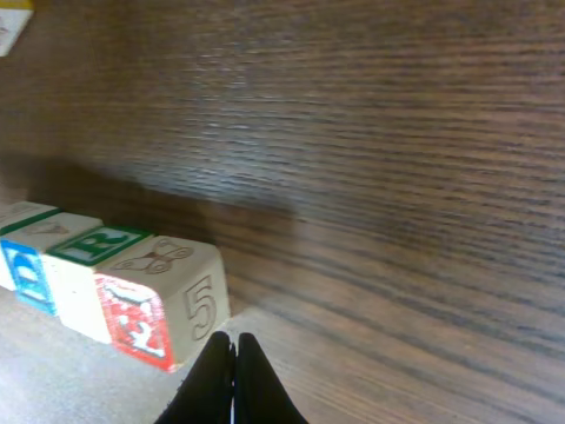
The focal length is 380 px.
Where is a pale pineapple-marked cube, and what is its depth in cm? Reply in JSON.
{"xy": [26, 242], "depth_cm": 14.3}
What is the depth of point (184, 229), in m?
0.135
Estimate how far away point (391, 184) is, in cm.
9.1
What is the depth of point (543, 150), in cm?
7.3
